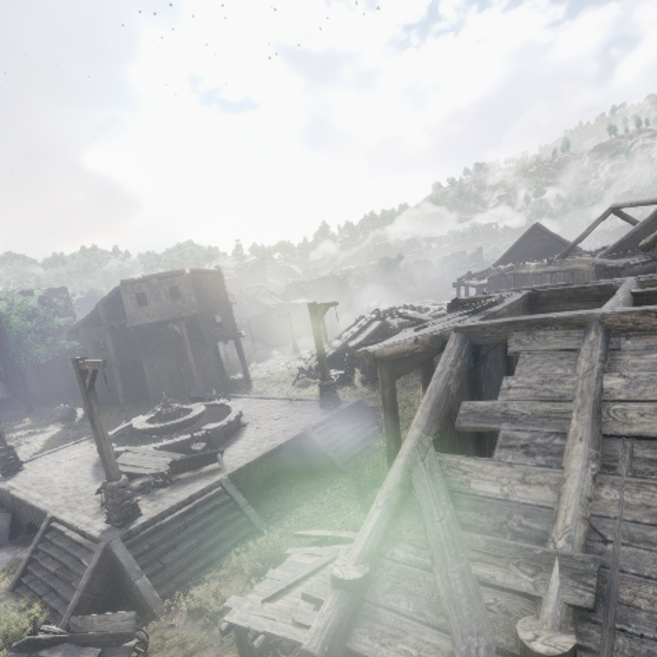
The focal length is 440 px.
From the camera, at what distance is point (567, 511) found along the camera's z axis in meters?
5.35

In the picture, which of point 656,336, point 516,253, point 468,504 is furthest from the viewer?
point 516,253

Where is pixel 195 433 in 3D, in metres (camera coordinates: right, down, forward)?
(-5.24, 4.21, 16.93)

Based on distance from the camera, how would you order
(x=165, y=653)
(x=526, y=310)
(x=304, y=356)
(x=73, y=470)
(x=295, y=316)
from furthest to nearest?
(x=295, y=316), (x=304, y=356), (x=73, y=470), (x=526, y=310), (x=165, y=653)

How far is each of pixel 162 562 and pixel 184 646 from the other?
2604 millimetres

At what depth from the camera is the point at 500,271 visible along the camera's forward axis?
122 ft

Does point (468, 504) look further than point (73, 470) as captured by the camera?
No

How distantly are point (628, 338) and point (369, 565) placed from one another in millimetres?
5436

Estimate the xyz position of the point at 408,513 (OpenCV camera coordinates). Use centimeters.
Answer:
(120, 281, 640)

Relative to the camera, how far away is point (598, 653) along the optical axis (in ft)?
13.7

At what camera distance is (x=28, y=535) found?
1535 cm

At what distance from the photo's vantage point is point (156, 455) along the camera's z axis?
15.3 metres

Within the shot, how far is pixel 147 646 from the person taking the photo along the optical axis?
8751mm

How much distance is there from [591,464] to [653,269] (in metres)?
25.9

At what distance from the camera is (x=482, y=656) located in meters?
4.49

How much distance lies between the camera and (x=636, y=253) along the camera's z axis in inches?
1095

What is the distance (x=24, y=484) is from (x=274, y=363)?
31952mm

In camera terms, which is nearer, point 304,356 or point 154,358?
point 154,358

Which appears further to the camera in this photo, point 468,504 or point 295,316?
point 295,316

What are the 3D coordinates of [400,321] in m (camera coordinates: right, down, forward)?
(4.85, -0.27, 30.47)

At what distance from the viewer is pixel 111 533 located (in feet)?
37.2

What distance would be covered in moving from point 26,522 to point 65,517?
379cm

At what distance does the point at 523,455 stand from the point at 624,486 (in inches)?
50.9
